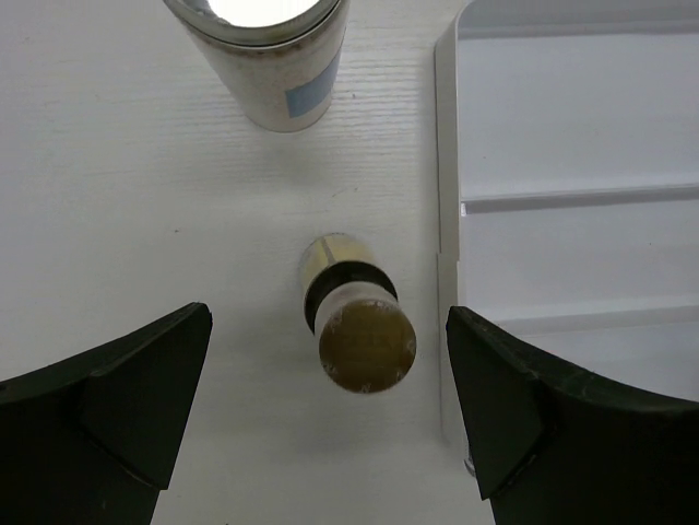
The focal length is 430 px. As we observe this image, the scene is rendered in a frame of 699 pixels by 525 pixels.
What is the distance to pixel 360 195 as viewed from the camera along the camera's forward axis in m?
0.26

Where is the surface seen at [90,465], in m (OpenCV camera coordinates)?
(-0.048, 0.038, 0.081)

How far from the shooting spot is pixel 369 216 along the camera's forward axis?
265 millimetres

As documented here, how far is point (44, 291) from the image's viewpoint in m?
0.26

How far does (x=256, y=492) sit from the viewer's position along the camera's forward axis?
28.6 centimetres

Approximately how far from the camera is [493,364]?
10.4cm

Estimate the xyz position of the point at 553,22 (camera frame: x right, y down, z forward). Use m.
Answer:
(0.126, -0.145, 0.251)

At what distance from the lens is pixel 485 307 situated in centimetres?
27.4

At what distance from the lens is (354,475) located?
0.946 feet

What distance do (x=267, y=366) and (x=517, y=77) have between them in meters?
0.23

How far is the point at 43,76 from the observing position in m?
0.24

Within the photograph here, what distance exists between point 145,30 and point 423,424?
0.30 metres

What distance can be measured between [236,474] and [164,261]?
0.15m

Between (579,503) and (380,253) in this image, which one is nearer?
(579,503)

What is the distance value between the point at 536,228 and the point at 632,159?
74mm

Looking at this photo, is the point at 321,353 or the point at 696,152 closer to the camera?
the point at 321,353

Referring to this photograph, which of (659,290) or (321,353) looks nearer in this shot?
(321,353)
